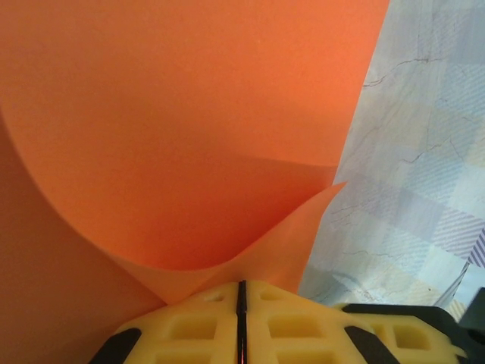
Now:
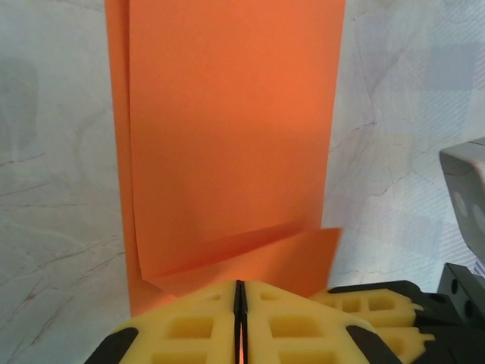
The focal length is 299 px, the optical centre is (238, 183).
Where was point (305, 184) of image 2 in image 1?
[328, 127]
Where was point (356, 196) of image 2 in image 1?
[385, 159]
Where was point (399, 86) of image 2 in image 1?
[469, 14]
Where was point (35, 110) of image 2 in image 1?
out of view
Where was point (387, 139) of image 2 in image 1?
[435, 89]
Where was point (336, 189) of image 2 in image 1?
[365, 143]
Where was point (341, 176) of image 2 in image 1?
[374, 126]
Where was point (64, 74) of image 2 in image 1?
out of view
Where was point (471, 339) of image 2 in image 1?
out of view
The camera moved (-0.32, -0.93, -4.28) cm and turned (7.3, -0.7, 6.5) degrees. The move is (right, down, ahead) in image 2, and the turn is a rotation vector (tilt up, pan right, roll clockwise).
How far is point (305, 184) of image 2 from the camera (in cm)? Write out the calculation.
Same point in image 1: (328, 127)
Lens distortion: small
Corrected for the turn = (328, 127) rotated by (-7.3, 0.7, -6.5) degrees = (326, 156)
Disparity in y = 156 - 184 = -28 px
Pixels from centre = 156 - 183 = -27 px
Depth = (focal length * move down - pixels from centre * move ahead) / disparity = (299 * (-0.93) - (-27) * (-4.28)) / (-28) = (-278.07 - 115.56) / (-28) = -393.63 / (-28) = 14.1 cm
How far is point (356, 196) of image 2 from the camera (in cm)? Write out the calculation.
Same point in image 1: (385, 159)
Lens distortion: small
Corrected for the turn = (385, 159) rotated by (-7.3, 0.7, -6.5) degrees = (387, 180)
Disparity in x = 387 - 356 = 31 px
Pixels from centre = 387 - 238 = 149 px
Depth = (focal length * move right - pixels from centre * move ahead) / disparity = (299 * (-0.32) - 149 * (-4.28)) / 31 = (-95.68 - (-637.72)) / 31 = 542.04 / 31 = 17.5 cm
